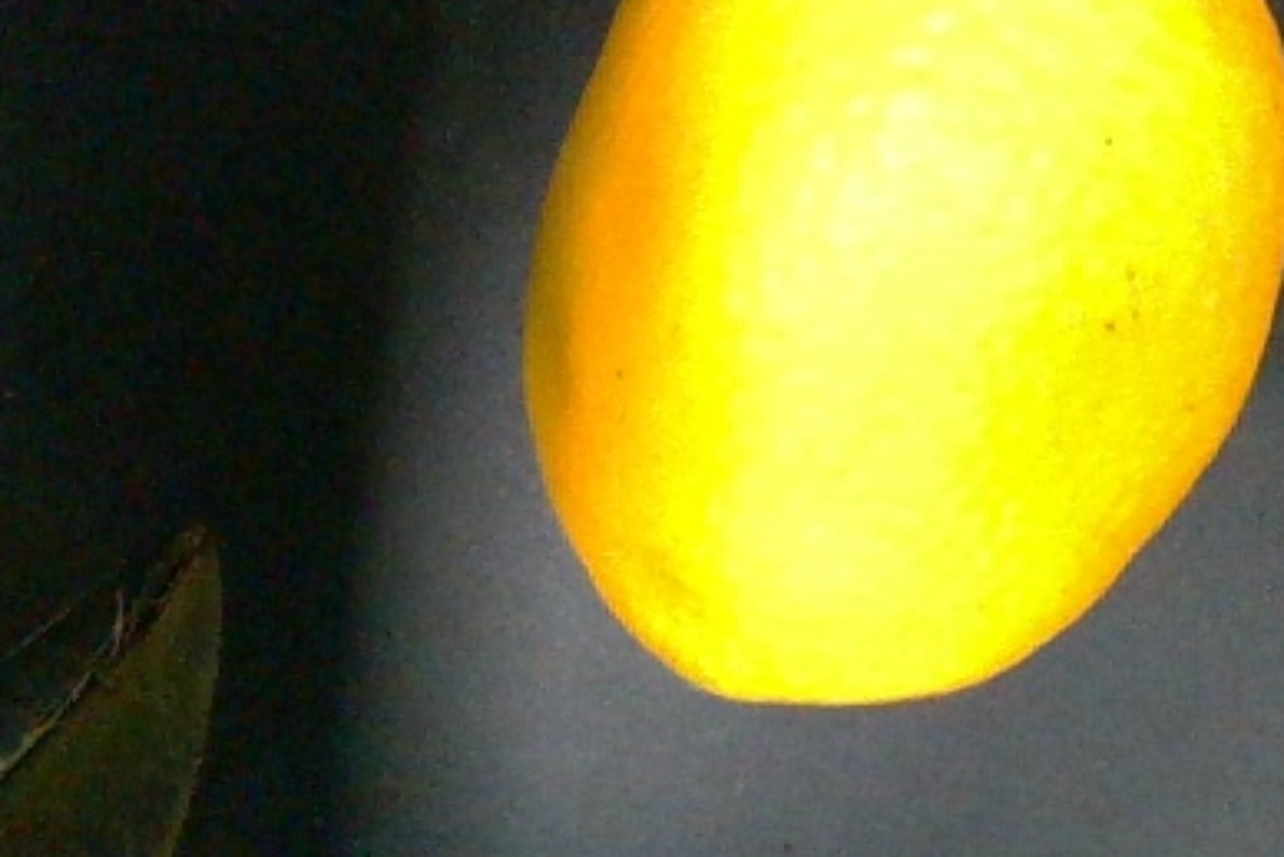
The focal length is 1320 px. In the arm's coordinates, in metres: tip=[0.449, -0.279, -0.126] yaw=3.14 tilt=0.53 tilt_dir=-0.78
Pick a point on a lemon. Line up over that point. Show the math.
Lemon: pixel (918, 236)
Where the gripper would land: (761, 573)
Error right in the picture ≈ 0.011 m
Error up in the picture ≈ 0.027 m
Picture right, in the arm's axes = (cos(yaw), sin(yaw)) = (cos(3.14), sin(3.14)) = (-1.000, 0.002)
Picture up, in the arm's axes = (-sin(yaw), cos(yaw)) = (-0.002, -1.000)
Move = error right × picture right + error up × picture up = 0.011 × (-1.000, 0.002) + 0.027 × (-0.002, -1.000) = (-0.011, -0.027) m
Target = tip + move = (0.449, -0.279) + (-0.011, -0.027) = (0.438, -0.306) m
Distance to move = √((-0.011)² + (-0.027)²) = 0.029 m
Lined up to begin with (within 0.02 m)? 0.029 ≥ 0.02, so no
